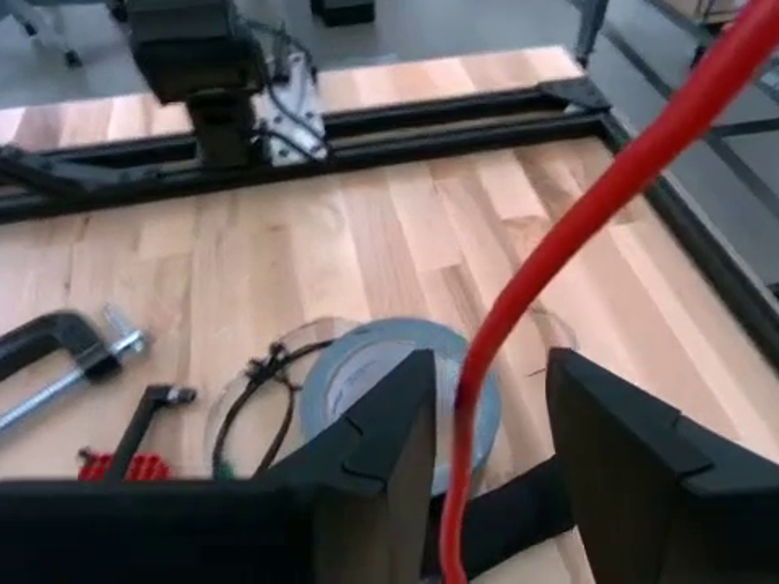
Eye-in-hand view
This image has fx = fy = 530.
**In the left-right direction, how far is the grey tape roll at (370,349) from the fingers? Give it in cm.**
Centering the tool tip on the grey tape roll at (370,349) calls for a sideways translation of 5.1 cm left.

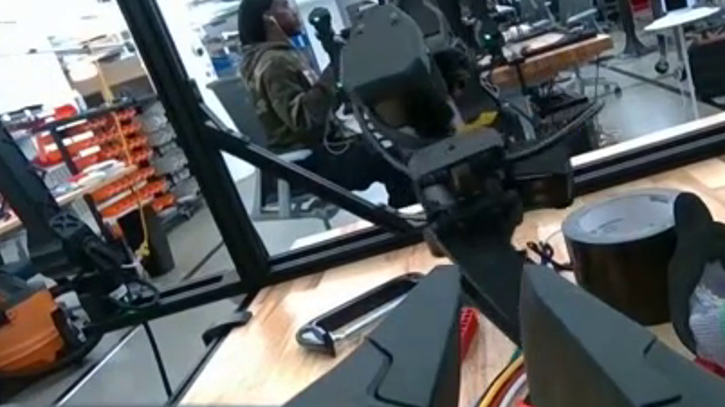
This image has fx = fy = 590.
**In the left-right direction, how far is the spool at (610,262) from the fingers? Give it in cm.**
Centering the tool tip on the spool at (610,262) calls for a sideways translation of 11.9 cm right.

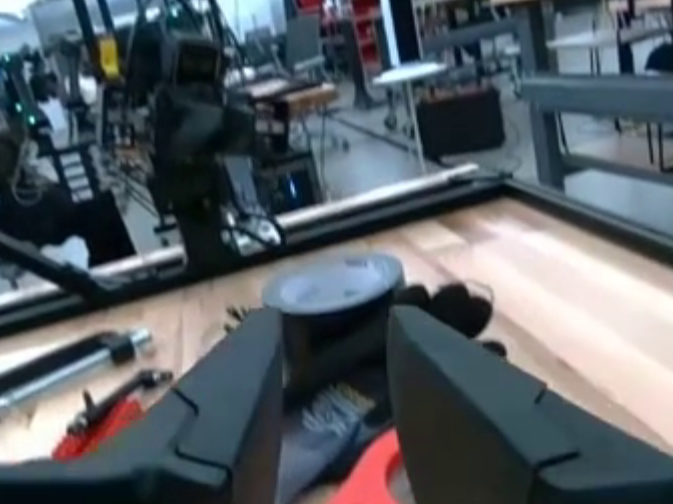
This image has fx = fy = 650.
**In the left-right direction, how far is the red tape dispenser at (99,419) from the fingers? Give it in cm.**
Centering the tool tip on the red tape dispenser at (99,419) calls for a sideways translation of 14.0 cm left.

